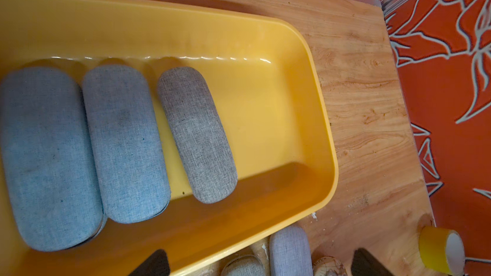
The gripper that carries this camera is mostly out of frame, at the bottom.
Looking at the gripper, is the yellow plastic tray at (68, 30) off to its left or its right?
Left.

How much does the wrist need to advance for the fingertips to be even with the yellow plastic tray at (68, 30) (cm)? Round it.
16 centimeters.

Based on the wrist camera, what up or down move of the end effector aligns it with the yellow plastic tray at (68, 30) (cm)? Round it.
10 centimeters up.

